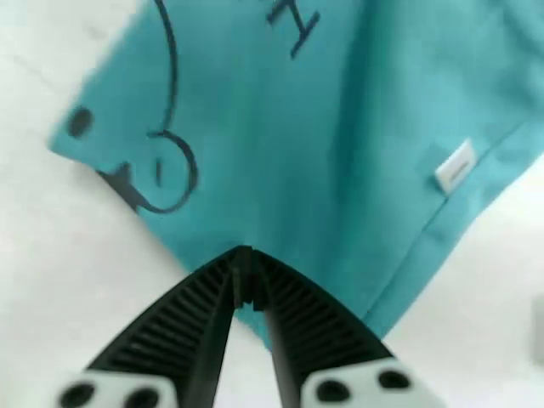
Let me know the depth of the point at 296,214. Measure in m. 0.157 meters.
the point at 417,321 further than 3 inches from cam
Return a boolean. True
